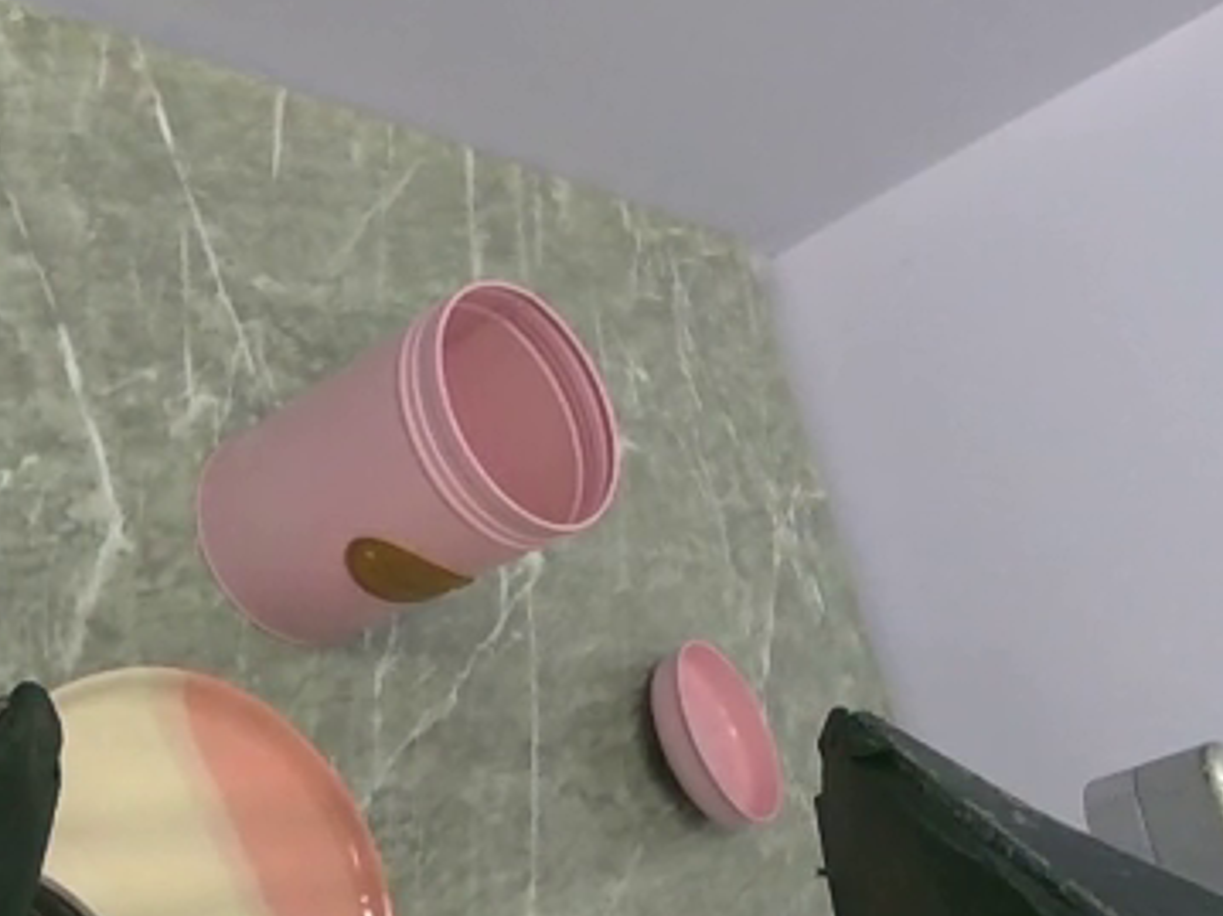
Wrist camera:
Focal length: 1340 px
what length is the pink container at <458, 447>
Maybe 18.6 cm.
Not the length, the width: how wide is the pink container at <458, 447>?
I'd say 9.8 cm.
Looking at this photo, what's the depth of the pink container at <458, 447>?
Roughly 48.7 cm.
